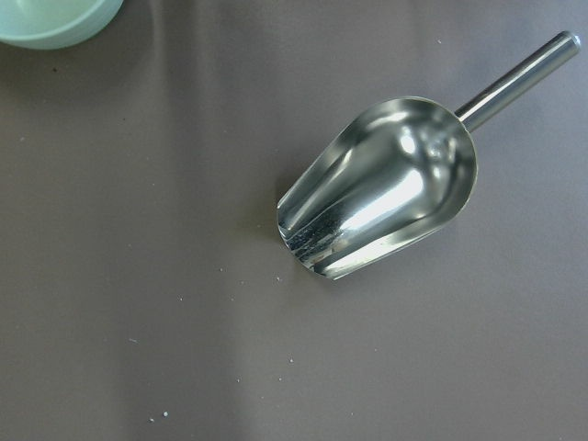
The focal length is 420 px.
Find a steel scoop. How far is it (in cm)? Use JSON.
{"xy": [381, 188], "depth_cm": 30.1}
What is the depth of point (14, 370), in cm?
31.7
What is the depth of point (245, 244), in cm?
32.5
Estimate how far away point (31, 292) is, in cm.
31.9
